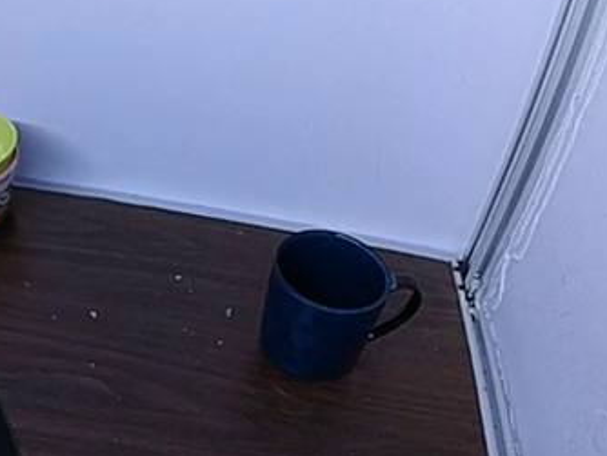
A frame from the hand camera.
the spot at pixel (455, 77) camera distance	55.7 cm
sensor-to-spot at pixel (244, 449) distance	40.5 cm
the spot at pixel (511, 266) depth estimate	62.0 cm
estimated 3D distance, the spot at pixel (393, 416) to the spot at pixel (511, 266)	24.4 cm
